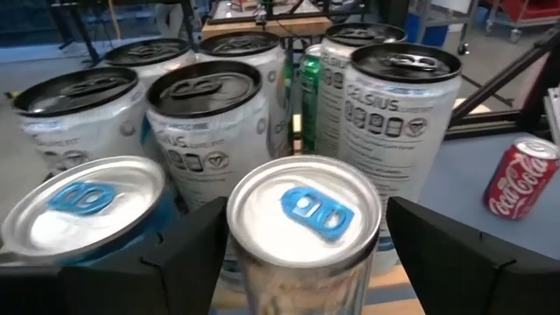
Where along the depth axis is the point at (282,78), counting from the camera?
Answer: 19.4 cm.
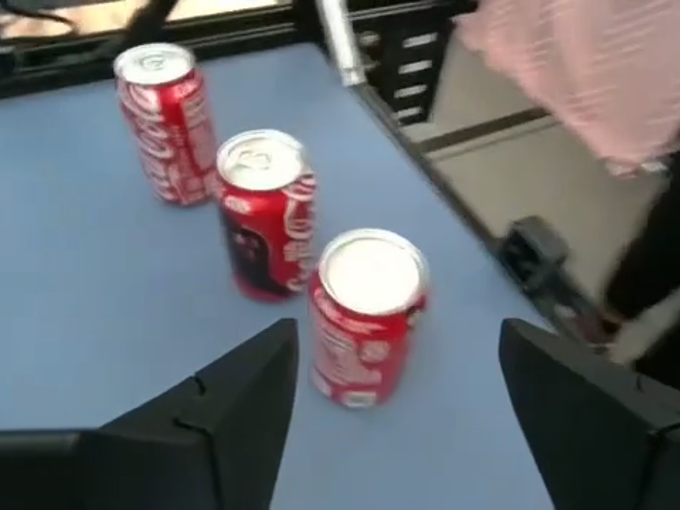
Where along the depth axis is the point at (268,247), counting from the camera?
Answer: 31.6 cm.
